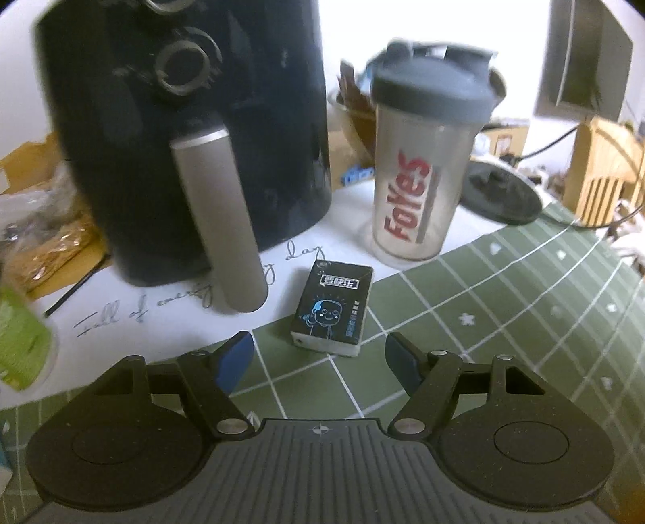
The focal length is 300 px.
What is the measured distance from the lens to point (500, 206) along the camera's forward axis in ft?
1.030

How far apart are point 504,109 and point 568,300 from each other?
771 mm

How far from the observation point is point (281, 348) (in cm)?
21.5

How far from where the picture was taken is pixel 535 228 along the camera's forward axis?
0.992ft

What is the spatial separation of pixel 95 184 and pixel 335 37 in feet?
1.644

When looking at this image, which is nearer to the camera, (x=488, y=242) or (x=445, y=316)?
(x=445, y=316)

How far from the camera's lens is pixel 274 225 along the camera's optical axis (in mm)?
262

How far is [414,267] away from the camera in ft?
0.871

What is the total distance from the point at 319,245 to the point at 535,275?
0.229 meters

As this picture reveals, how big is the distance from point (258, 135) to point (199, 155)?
67 mm

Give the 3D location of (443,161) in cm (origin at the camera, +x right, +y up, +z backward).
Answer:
(8.4, 7.2, -18.3)

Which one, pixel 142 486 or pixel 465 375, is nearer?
pixel 142 486

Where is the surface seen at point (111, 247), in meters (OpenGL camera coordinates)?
(-0.188, 0.018, -0.223)

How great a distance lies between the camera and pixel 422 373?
0.299 ft

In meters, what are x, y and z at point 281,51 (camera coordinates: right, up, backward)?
(-0.027, 0.149, -0.167)

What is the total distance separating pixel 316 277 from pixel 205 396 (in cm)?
16.4

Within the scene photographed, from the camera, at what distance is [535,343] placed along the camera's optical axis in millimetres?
201

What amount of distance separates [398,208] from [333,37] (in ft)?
1.467

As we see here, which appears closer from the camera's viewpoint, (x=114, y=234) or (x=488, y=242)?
(x=114, y=234)

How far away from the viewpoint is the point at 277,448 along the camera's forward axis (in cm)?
5.2

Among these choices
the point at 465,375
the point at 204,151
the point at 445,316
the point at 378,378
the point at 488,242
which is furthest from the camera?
the point at 488,242

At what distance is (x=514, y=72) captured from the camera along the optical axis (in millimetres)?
607

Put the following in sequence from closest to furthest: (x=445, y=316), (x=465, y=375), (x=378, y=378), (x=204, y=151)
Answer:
1. (x=465, y=375)
2. (x=204, y=151)
3. (x=378, y=378)
4. (x=445, y=316)
